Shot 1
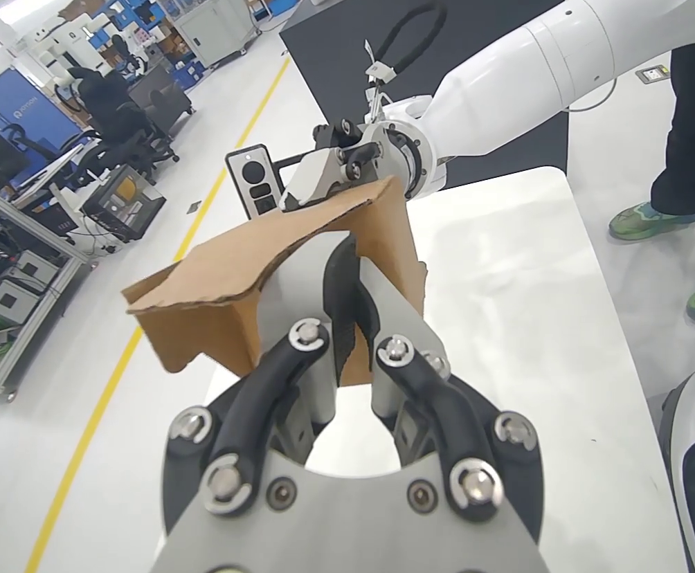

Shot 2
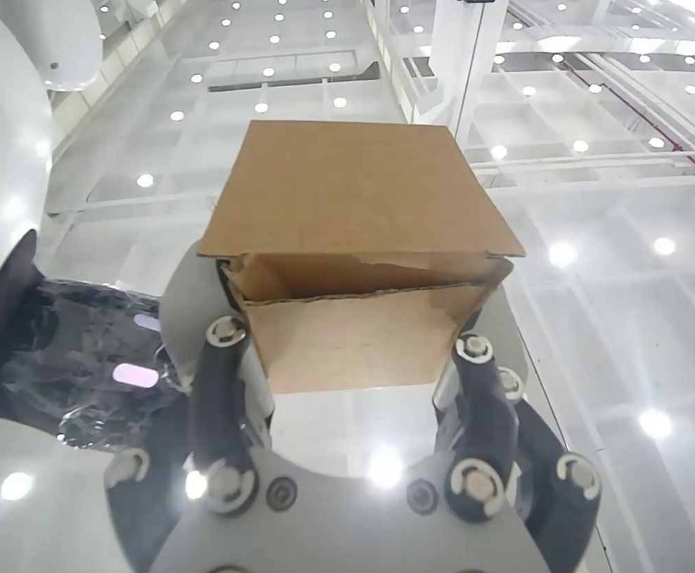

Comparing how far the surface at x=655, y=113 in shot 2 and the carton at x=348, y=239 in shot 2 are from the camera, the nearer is the carton at x=348, y=239 in shot 2.
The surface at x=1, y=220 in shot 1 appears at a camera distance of 258.2 cm.
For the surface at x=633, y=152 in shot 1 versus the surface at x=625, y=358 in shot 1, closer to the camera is the surface at x=625, y=358 in shot 1.
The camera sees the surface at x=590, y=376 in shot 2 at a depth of 547.8 cm.
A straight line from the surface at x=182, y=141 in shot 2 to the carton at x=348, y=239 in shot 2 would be 901.0 cm long.
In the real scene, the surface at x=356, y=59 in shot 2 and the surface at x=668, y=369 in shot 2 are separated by 942.2 cm, point to point.
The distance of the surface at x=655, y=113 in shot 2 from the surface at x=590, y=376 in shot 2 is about 605.6 cm.
